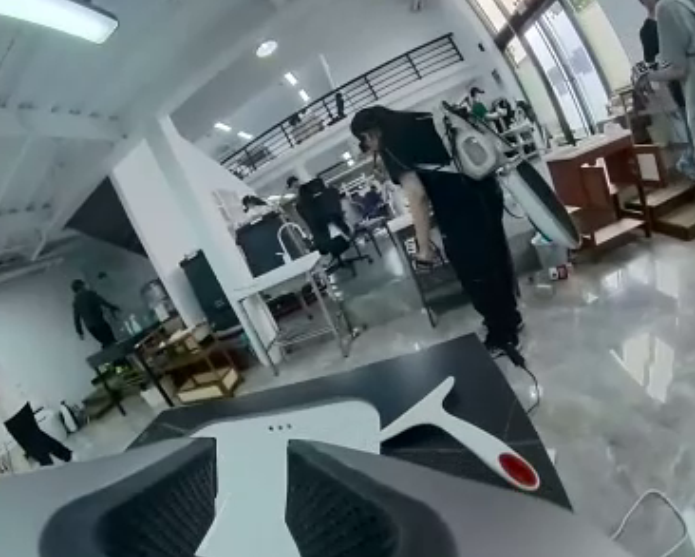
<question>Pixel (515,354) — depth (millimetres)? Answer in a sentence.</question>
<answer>Pixel (515,354) sits 1480 mm from the camera.</answer>
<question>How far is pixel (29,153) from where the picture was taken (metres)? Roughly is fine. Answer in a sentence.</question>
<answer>Relative to the camera, pixel (29,153) sits at a depth of 1.43 m.</answer>
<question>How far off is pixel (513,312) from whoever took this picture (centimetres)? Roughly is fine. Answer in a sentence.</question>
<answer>Along the camera's viewing axis, pixel (513,312) is 152 cm out.</answer>
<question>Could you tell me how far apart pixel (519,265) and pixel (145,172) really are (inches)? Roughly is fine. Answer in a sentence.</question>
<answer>Between pixel (519,265) and pixel (145,172), the distance is 151 in.</answer>
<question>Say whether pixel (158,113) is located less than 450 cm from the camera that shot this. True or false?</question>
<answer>true</answer>
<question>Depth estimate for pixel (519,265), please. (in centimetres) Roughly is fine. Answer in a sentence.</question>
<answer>The distance between the lens and pixel (519,265) is 229 cm.</answer>
